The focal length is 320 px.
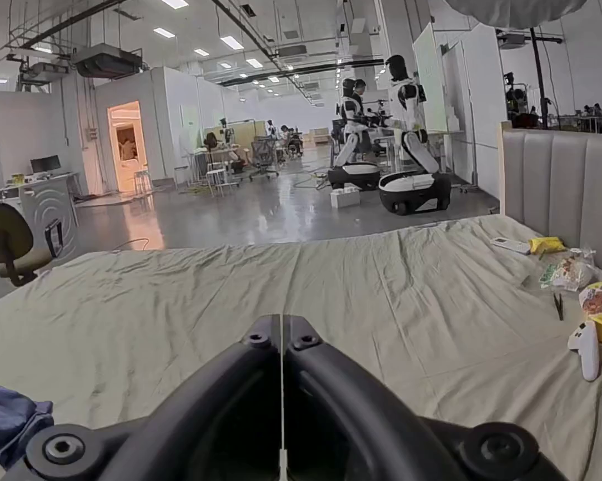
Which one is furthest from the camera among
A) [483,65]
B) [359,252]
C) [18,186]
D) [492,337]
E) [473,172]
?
[473,172]

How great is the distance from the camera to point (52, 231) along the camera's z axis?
1.598 m

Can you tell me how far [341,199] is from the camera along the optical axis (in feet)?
11.837

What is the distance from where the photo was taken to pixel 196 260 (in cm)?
117.1

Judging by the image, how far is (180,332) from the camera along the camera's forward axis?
0.715 m

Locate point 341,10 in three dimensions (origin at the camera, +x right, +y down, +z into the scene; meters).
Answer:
(1.142, -5.778, 6.502)

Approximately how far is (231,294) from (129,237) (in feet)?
10.883

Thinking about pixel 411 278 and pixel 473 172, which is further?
pixel 473 172

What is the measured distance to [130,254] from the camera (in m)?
1.292

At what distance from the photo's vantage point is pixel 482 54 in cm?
235.4

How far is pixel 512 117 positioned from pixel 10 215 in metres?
4.865

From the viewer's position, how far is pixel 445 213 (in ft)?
9.199

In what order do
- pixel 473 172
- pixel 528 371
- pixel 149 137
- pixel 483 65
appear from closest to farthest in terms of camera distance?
pixel 528 371, pixel 483 65, pixel 473 172, pixel 149 137

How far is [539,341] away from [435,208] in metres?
2.602

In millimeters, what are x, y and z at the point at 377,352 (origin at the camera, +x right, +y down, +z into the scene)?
(151, 223, 597)

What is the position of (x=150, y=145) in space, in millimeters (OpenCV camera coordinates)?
(-3643, -2196, 6765)

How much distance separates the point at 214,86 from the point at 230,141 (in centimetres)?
180.9

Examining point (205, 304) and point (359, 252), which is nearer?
point (205, 304)

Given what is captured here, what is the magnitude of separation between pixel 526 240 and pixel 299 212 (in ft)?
9.874

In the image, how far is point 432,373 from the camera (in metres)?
0.512

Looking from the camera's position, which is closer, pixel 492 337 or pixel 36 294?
pixel 492 337

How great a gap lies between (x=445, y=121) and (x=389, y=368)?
3655mm

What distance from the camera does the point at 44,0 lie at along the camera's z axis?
4.106 meters
